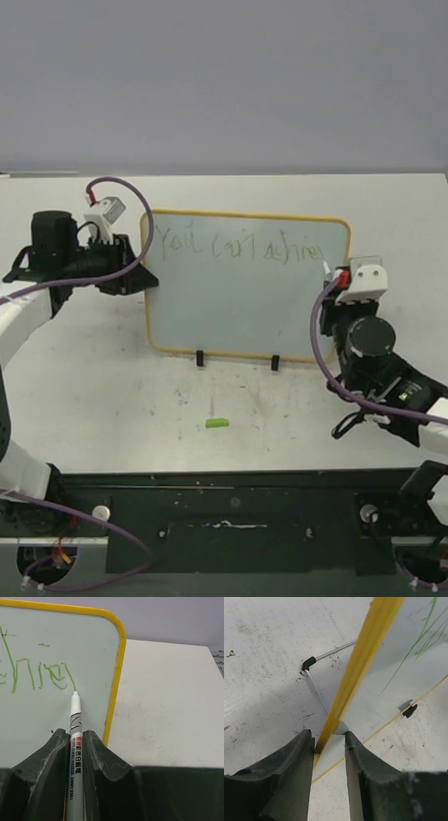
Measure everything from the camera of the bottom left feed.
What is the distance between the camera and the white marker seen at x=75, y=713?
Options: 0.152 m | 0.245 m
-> 0.152 m
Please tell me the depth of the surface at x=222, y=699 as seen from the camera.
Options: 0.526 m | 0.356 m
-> 0.526 m
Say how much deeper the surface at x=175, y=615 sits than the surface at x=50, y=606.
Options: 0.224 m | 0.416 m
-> 0.416 m
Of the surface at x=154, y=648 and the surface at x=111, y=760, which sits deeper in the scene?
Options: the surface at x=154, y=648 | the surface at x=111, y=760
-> the surface at x=154, y=648
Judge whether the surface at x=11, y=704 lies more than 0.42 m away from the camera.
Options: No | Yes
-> No
